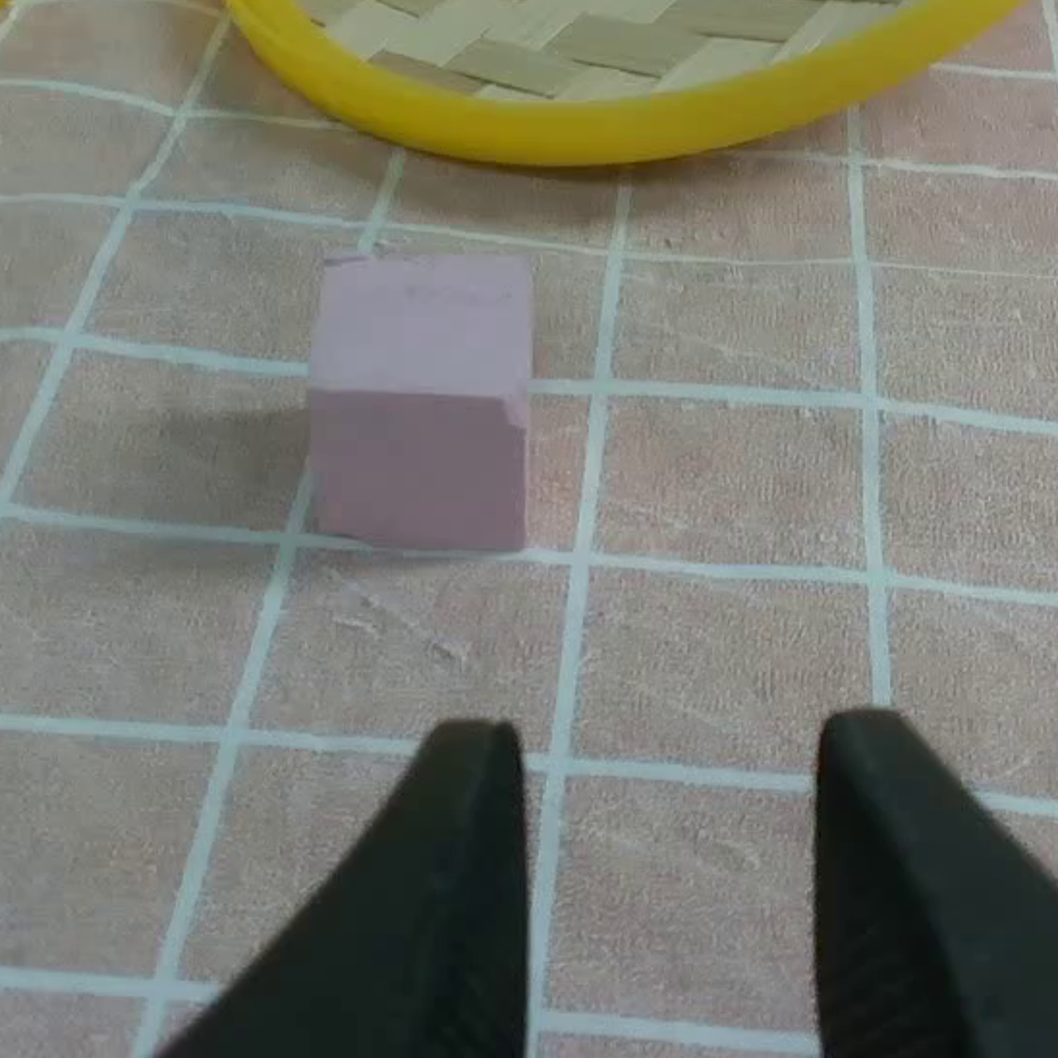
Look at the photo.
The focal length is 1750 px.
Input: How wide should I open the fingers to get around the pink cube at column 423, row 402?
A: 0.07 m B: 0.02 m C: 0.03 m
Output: C
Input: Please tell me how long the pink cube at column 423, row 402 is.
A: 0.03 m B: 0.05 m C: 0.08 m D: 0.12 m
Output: B
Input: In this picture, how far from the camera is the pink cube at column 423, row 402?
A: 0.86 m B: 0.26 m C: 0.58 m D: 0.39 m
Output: B
